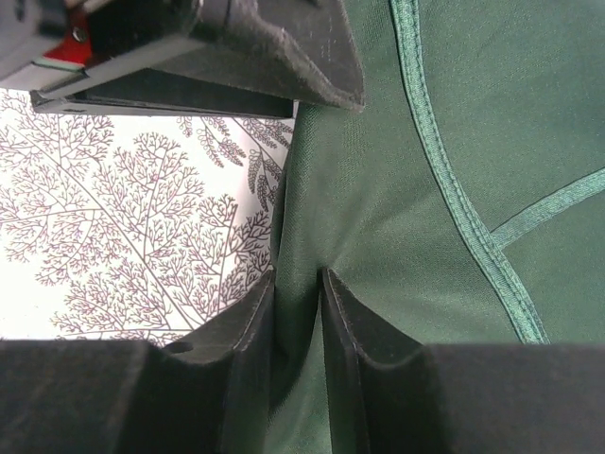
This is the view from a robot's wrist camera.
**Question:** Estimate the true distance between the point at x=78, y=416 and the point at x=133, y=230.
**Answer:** 13.2 centimetres

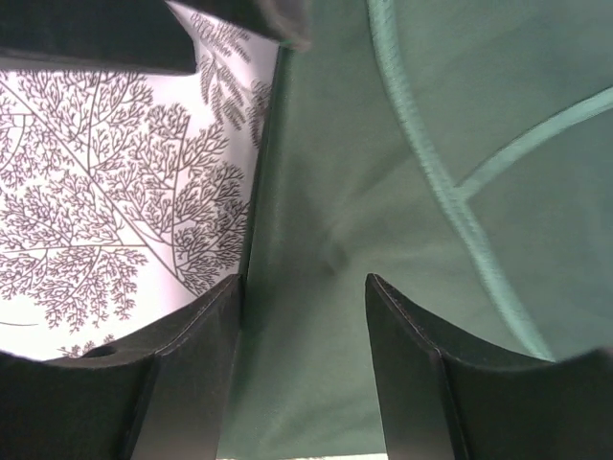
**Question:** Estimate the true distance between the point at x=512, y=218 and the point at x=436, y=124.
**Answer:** 6.5 centimetres

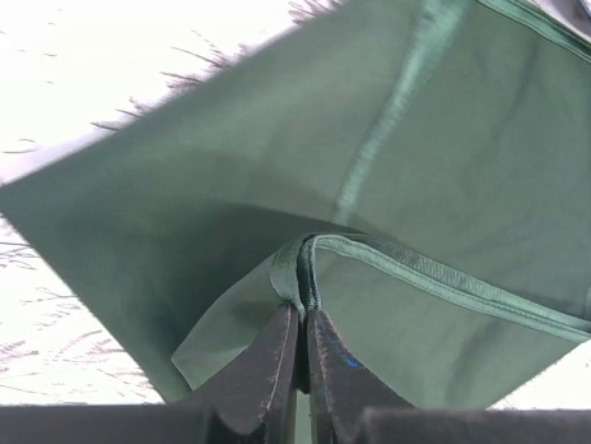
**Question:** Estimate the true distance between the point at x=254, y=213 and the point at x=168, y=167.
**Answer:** 4.1 centimetres

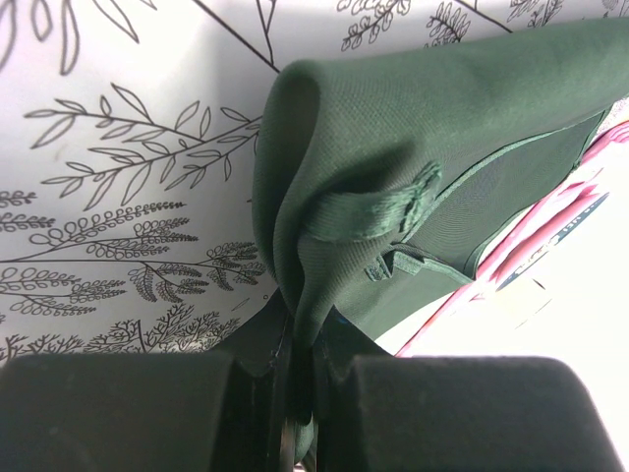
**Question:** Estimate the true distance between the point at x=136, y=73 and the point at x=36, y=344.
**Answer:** 7.0 centimetres

